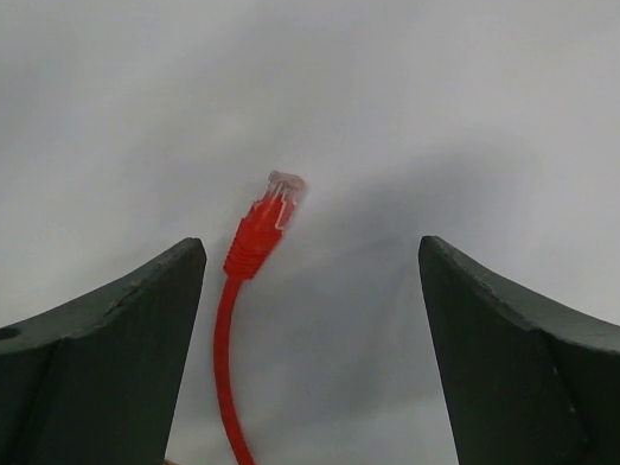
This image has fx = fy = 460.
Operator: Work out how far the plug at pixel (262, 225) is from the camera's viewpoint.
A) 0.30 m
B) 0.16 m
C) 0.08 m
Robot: B)
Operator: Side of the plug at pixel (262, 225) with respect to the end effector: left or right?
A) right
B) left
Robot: B)
